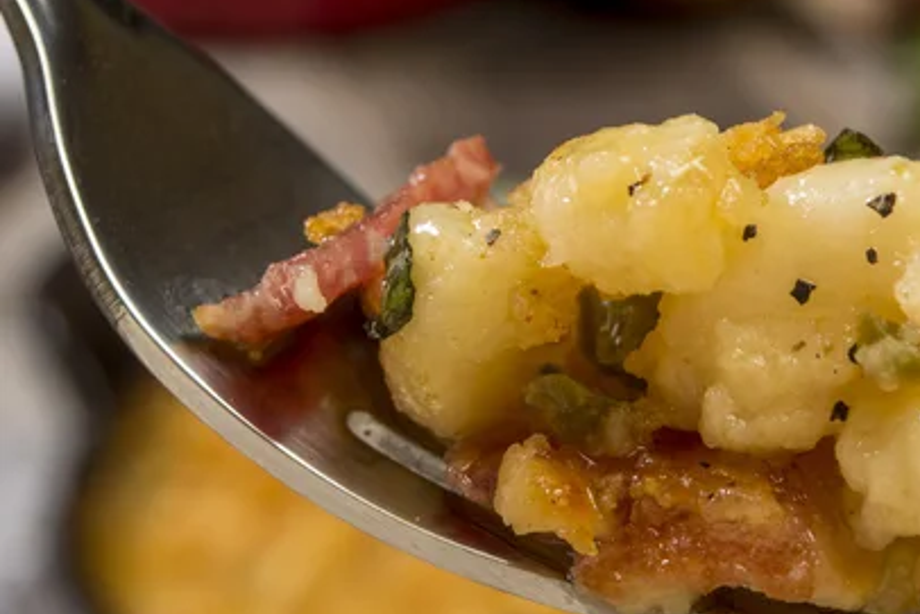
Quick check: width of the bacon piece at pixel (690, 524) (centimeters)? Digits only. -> 0.9
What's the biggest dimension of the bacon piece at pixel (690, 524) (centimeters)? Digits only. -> 2.5
